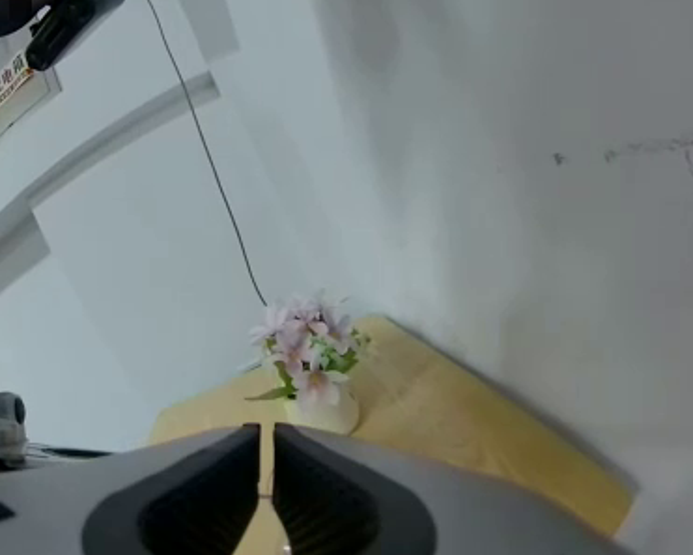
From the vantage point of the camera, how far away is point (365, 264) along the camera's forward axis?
2.297 ft

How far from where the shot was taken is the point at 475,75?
20.9 cm

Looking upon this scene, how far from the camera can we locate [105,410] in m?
0.724

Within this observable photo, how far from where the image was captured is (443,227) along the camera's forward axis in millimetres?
363

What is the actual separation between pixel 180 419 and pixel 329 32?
2.601 feet

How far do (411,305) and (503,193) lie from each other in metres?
0.332

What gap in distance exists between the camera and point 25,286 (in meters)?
0.570

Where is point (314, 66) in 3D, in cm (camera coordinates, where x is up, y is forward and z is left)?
(34.6, 40.5, 3.4)

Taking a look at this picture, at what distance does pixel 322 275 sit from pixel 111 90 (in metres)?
0.814

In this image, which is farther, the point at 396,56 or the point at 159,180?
the point at 159,180

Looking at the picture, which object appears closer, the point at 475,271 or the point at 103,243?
the point at 475,271

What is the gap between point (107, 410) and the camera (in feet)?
2.386

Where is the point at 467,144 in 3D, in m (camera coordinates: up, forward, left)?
(0.124, 0.262, -0.121)

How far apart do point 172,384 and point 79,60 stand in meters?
1.064

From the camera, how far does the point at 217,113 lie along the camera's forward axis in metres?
0.676

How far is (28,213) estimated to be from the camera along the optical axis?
542mm

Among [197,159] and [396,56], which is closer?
[396,56]

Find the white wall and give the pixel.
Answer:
(563, 90)
